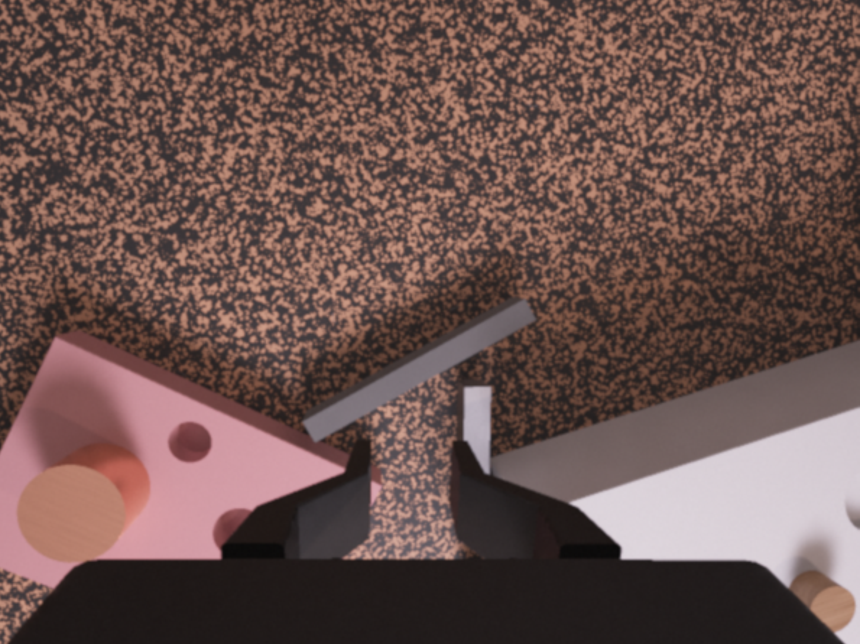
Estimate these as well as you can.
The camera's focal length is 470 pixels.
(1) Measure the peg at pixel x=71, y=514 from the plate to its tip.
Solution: 2.3 cm
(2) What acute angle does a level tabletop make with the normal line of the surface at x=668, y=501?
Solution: 90 degrees
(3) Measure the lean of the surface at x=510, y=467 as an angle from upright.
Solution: 0 degrees
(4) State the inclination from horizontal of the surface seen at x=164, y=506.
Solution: 0 degrees
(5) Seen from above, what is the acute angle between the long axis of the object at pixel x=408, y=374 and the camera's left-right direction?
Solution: 28 degrees
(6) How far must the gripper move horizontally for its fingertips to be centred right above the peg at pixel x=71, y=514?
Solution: 12.7 cm
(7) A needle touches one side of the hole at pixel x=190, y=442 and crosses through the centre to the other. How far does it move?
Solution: 1.8 cm
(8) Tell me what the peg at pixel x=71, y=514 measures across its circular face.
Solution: 3.9 cm
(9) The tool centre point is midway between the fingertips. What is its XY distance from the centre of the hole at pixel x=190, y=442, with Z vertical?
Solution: 8.8 cm
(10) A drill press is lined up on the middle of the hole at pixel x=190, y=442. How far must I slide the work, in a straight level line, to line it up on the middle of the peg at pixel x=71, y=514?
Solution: 4.1 cm
